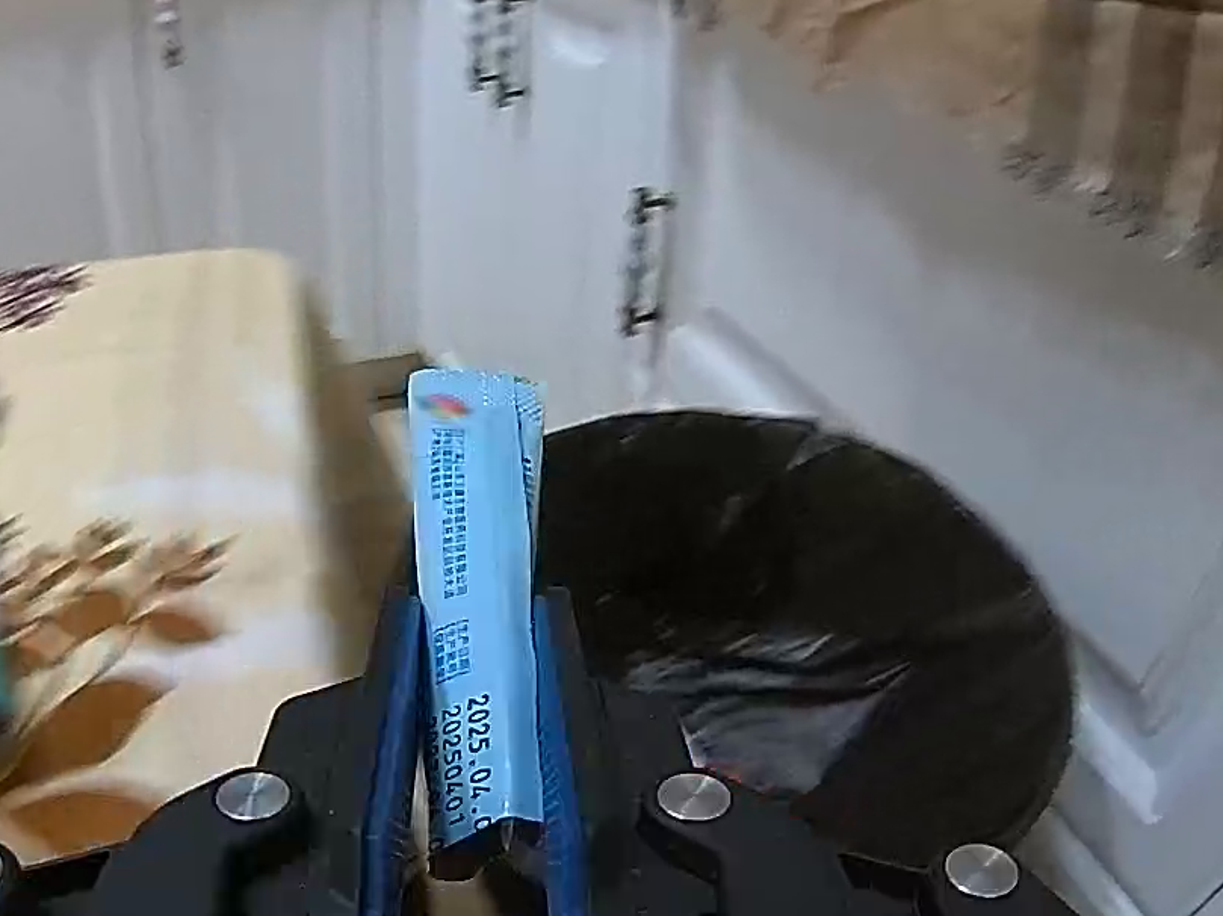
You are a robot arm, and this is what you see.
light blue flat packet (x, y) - (476,534)
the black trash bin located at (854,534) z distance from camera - 42 cm.
